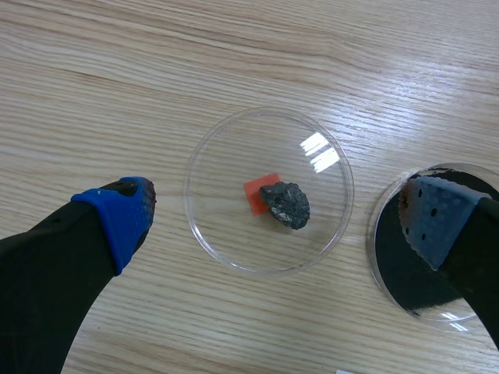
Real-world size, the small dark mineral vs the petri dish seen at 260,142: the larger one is the petri dish.
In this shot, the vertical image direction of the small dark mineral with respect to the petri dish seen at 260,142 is down.
